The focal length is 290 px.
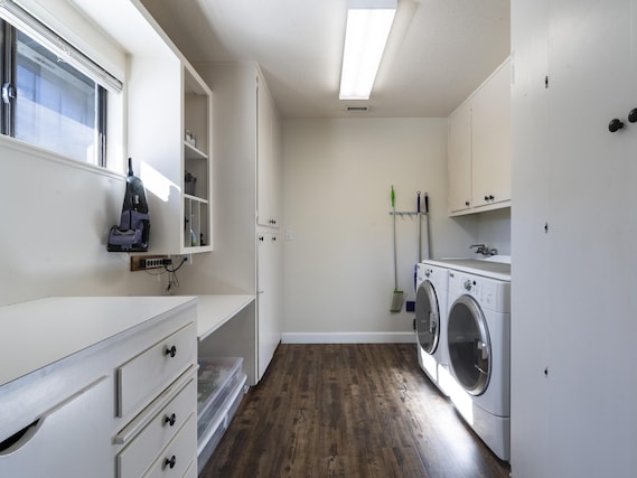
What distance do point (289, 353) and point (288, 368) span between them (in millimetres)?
336

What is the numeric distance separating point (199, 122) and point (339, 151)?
4.82 ft

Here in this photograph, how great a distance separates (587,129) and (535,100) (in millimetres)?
303

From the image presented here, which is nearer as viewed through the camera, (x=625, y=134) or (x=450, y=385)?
(x=625, y=134)

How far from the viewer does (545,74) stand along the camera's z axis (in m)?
1.04

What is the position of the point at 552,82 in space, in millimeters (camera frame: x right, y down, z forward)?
(850, -568, 1005)

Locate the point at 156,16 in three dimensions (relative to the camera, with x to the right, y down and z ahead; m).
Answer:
(-0.92, -1.27, 1.69)

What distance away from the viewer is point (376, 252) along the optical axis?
3065 millimetres

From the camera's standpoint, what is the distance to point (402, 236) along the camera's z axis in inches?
120

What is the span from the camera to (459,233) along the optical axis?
3.01 m

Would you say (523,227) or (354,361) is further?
(354,361)

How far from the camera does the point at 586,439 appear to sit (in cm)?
85

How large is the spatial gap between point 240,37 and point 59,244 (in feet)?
5.10

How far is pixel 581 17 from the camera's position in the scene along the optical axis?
0.88 meters

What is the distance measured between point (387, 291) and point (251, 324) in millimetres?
1556

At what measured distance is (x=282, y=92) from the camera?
2.56 metres

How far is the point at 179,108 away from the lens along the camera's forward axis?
64.8 inches

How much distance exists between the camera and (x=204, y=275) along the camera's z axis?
6.91ft

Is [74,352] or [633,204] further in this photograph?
[633,204]

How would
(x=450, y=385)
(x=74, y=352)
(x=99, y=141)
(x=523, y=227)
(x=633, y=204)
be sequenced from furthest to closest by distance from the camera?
(x=450, y=385), (x=99, y=141), (x=523, y=227), (x=633, y=204), (x=74, y=352)

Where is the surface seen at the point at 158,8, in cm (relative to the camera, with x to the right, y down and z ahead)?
(-87, -126, 162)

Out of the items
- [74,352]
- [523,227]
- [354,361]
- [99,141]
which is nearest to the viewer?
[74,352]

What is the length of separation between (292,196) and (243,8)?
170 centimetres
